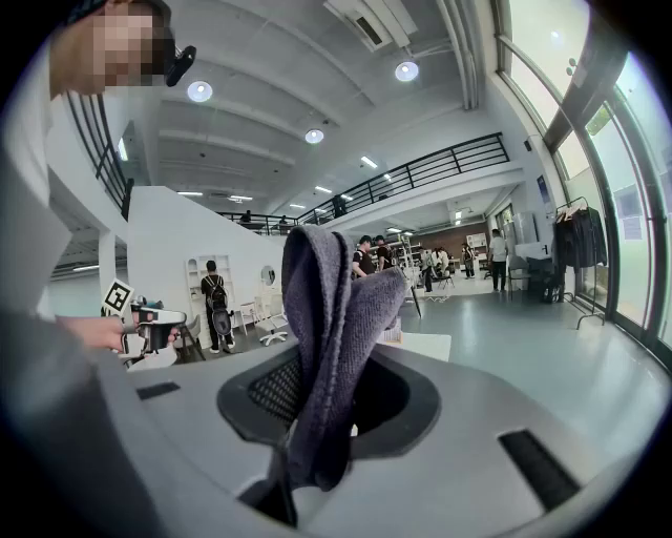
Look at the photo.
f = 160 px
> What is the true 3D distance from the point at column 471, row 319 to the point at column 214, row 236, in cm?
541.6
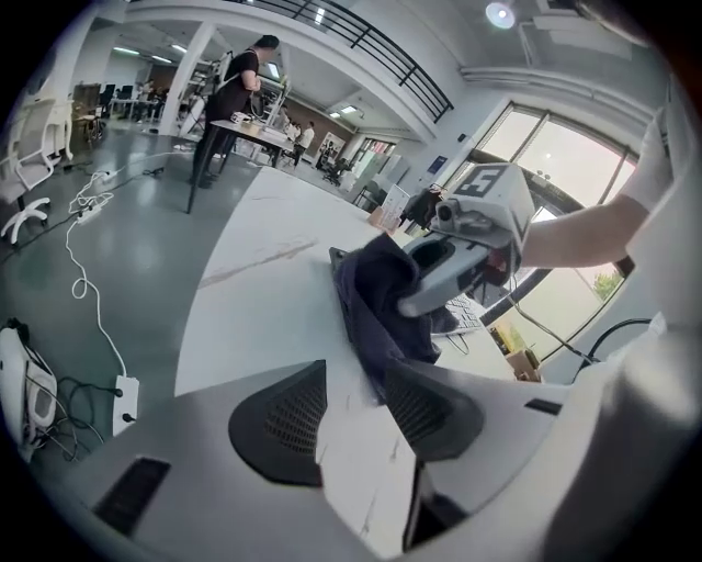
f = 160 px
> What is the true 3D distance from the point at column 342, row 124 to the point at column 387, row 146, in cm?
185.2
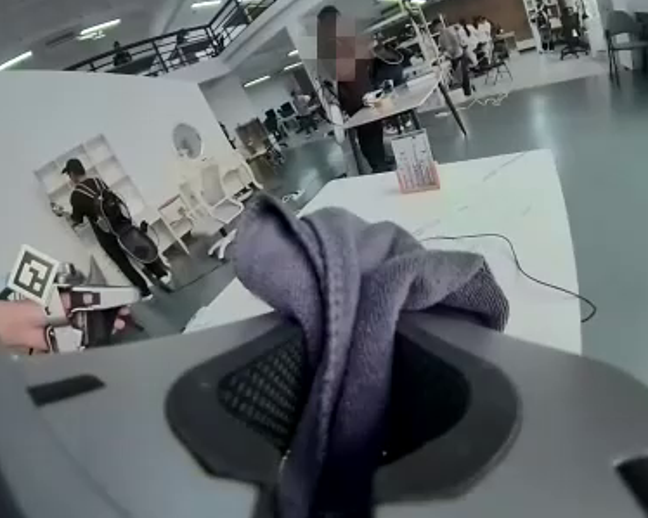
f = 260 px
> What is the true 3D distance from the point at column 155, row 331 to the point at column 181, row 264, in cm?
109.5
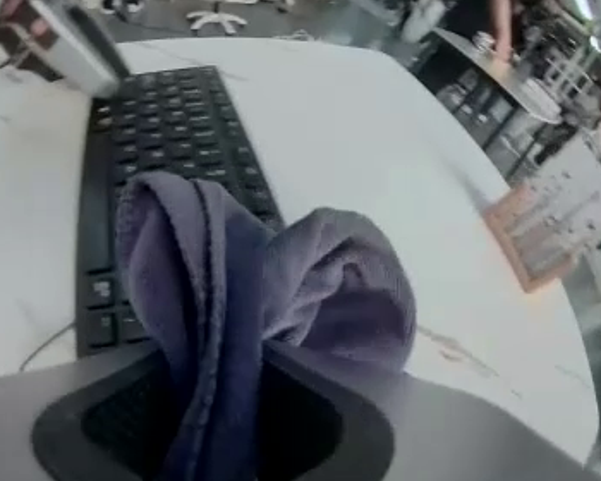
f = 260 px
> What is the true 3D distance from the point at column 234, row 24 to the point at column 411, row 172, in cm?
252.8
